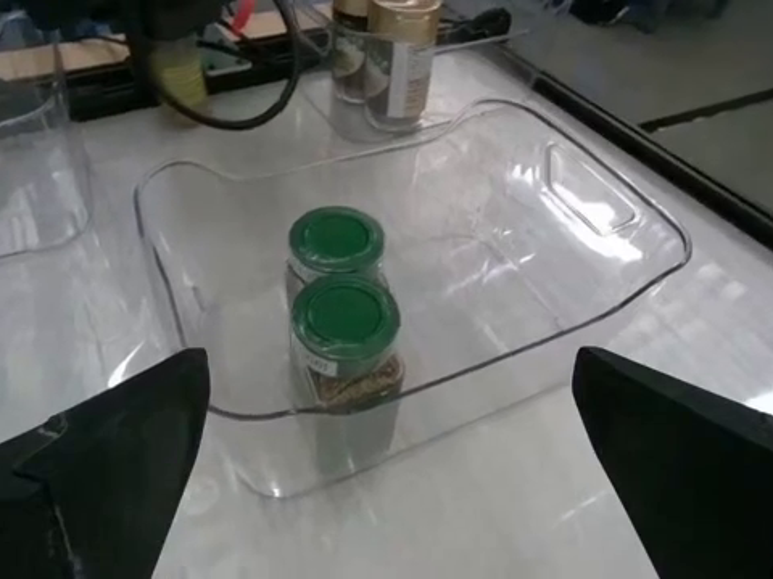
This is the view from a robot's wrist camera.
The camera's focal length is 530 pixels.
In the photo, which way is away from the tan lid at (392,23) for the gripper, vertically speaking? down
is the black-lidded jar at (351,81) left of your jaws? yes
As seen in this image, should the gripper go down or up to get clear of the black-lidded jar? down
